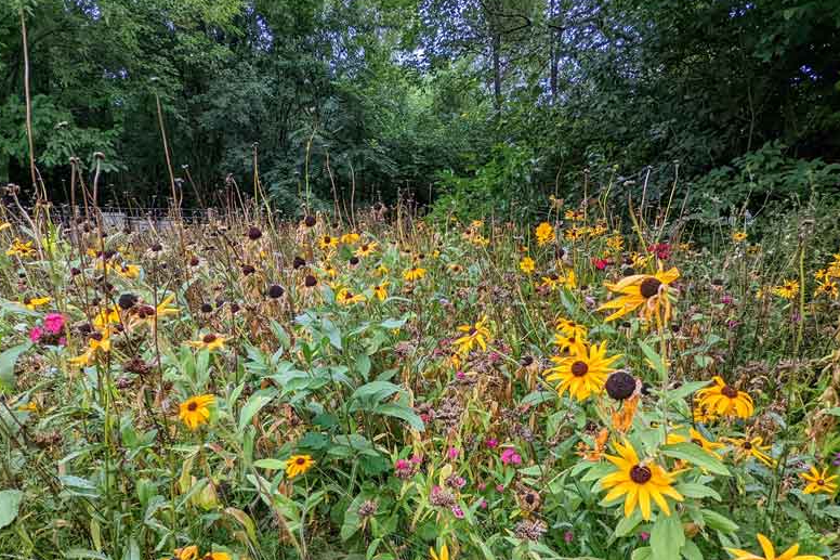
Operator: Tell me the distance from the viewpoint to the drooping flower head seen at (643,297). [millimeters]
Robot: 672 mm
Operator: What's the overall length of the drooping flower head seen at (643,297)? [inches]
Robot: 3.5 in
